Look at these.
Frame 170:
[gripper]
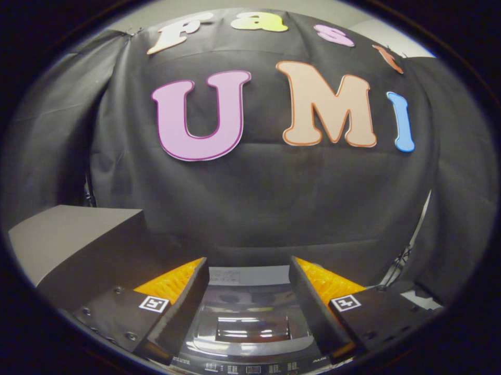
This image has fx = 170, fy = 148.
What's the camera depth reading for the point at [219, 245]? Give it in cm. 53.8 cm or so.
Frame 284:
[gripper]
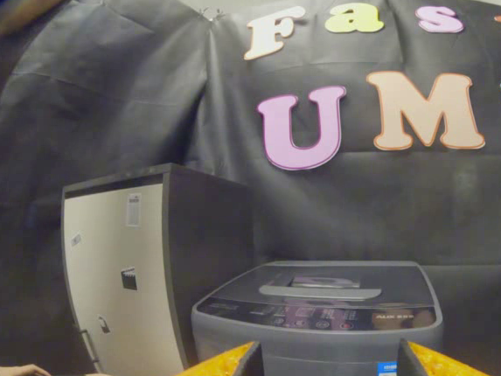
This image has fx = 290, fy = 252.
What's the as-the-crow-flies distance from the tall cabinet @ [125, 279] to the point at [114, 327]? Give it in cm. Close to 13.6 cm.
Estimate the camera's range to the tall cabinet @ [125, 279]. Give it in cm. Close to 44.7 cm.
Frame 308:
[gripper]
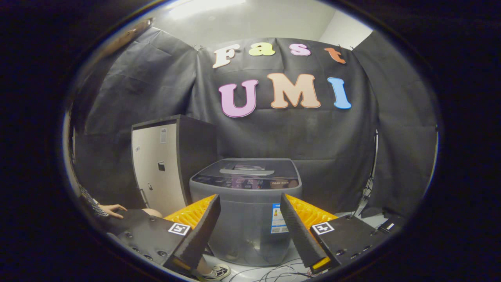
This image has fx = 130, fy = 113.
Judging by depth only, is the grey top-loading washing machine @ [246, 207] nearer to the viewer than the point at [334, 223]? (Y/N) N
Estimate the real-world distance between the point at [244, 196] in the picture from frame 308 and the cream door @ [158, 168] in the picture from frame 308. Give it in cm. 34.9 cm or so.
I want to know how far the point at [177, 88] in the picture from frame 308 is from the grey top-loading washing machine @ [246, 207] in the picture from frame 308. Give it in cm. It's about 99.3 cm.
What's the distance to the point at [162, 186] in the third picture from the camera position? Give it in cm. Maybe 39.1 cm.
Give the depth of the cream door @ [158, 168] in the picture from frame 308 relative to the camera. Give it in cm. The cream door @ [158, 168] in the picture from frame 308 sits about 38.6 cm away.
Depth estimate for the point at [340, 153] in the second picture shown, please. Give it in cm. Close to 79.7 cm.
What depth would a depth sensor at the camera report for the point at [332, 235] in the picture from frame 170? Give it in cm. The camera is 51.5 cm from the point at [332, 235] in the picture from frame 170.
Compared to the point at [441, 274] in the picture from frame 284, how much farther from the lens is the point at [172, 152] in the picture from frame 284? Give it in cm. Estimated 37.8 cm.
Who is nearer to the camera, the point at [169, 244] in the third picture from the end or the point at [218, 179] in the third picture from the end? The point at [218, 179] in the third picture from the end.
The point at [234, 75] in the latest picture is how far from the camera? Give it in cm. 80.9 cm.
